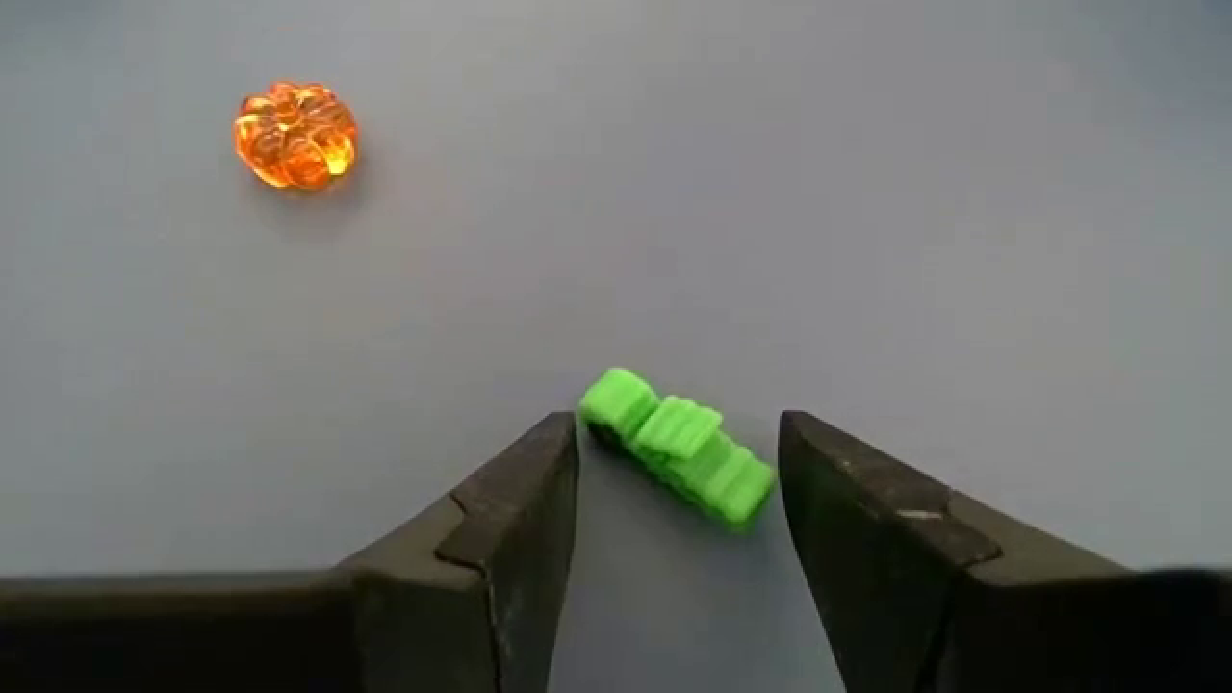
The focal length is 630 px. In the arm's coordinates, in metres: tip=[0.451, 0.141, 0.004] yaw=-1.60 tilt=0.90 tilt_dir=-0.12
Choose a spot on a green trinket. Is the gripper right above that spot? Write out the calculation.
Green trinket: pixel (674, 443)
Going straight down, the gripper lands at: (674, 445)
Error right in the picture ≈ -0.003 m
Error up in the picture ≈ -0.005 m
Picture right, in the arm's axes = (cos(yaw), sin(yaw)) = (cos(-1.60), sin(-1.60)) = (-0.029, -1.000)
Picture up, in the arm's axes = (-sin(yaw), cos(yaw)) = (1.000, -0.029)
Move = error right * picture right + error up * picture up = -0.003 * (-0.029, -1.000) + (-0.005) * (1.000, -0.029) = (-0.005, 0.003) m
Goal = tip + move = (0.451, 0.141) + (-0.005, 0.003) = (0.446, 0.144) m
Distance to move = sqrt((-0.005)^2 + 0.003^2) = 0.006 m
Lined up (within 0.02 m)? 0.006 < 0.02, so yes
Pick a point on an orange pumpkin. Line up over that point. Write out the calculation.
Orange pumpkin: pixel (299, 131)
Going straight down, the gripper lands at: (674, 445)
Error right in the picture ≈ -0.075 m
Error up in the picture ≈ 0.058 m
Picture right, in the arm's axes = (cos(yaw), sin(yaw)) = (cos(-1.60), sin(-1.60)) = (-0.029, -1.000)
Picture up, in the arm's axes = (-sin(yaw), cos(yaw)) = (1.000, -0.029)
Move = error right * picture right + error up * picture up = -0.075 * (-0.029, -1.000) + 0.058 * (1.000, -0.029) = (0.060, 0.073) m
Goal = tip + move = (0.451, 0.141) + (0.060, 0.073) = (0.511, 0.214) m
Distance to move = sqrt(0.060^2 + 0.073^2) = 0.094 m
Lined up before the move (within 0.02 m)? 0.094 >= 0.02, so no
